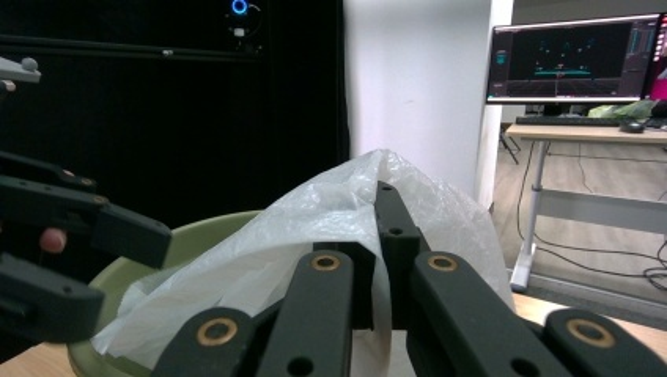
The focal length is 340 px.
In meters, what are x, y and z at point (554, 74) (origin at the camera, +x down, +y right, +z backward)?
(-0.512, 1.000, -1.532)

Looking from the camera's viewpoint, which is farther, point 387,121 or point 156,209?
point 387,121

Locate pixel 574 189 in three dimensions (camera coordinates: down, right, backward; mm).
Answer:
(11, 1996, -2800)

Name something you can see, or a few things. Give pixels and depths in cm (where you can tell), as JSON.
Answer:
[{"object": "film", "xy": [307, 228]}, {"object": "bin", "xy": [195, 231], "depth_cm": 30.7}, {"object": "monitor", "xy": [574, 60], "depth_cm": 148.9}]

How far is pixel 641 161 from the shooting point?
11.637 ft

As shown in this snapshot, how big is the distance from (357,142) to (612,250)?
1.53 m

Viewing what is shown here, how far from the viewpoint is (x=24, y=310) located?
115 millimetres

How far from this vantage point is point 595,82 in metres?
1.48

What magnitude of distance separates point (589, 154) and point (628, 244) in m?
2.48

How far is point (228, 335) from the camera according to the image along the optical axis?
0.05 m

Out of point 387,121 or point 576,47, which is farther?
point 387,121

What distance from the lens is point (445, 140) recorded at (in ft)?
5.83

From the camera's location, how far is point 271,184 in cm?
170.8

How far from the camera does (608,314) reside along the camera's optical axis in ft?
4.60

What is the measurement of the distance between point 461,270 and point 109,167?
1296mm

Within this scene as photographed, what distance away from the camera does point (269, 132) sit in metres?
1.63

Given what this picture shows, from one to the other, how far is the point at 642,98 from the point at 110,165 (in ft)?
6.81

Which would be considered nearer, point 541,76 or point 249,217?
point 249,217
